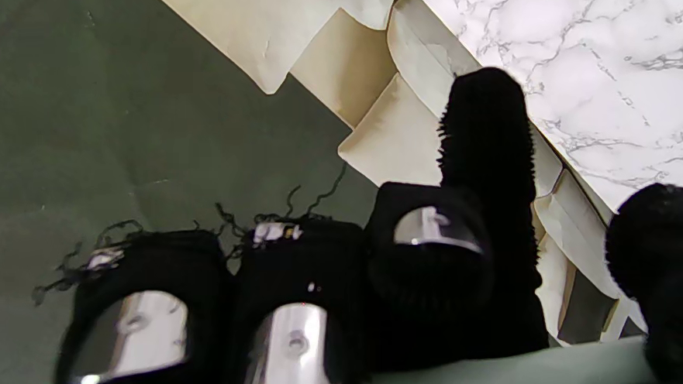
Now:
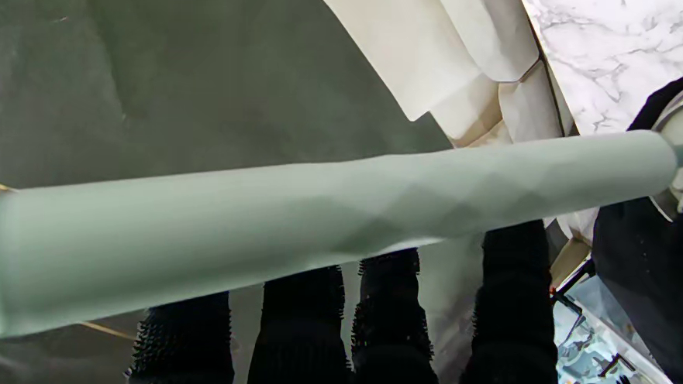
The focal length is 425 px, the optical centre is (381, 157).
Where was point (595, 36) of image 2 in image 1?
[626, 152]
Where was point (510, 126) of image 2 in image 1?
[555, 237]
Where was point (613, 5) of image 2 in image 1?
[637, 127]
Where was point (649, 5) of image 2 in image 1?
[674, 123]
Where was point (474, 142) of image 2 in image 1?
hidden
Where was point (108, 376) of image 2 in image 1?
out of view
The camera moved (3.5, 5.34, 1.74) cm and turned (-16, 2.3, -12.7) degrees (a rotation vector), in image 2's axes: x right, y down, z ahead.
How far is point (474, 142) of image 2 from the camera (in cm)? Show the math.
In image 1: hidden, so can't triangulate
Depth ≈ 82.0 cm
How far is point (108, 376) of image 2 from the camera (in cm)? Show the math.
In image 1: out of view, so can't triangulate
Depth ≈ 63.1 cm
